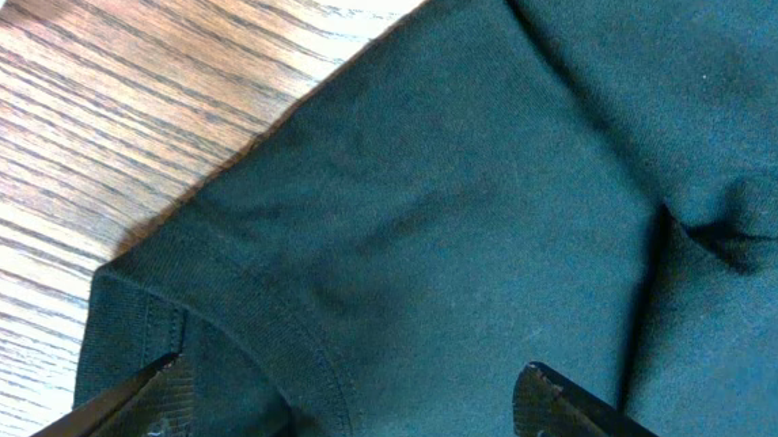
Prompt: how should the end effector move to reach the dark fabric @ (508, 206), relative to itself
[A] left 5 centimetres, up 1 centimetre and forward 7 centimetres
[B] right 5 centimetres, up 1 centimetre and forward 7 centimetres
Response: [B]

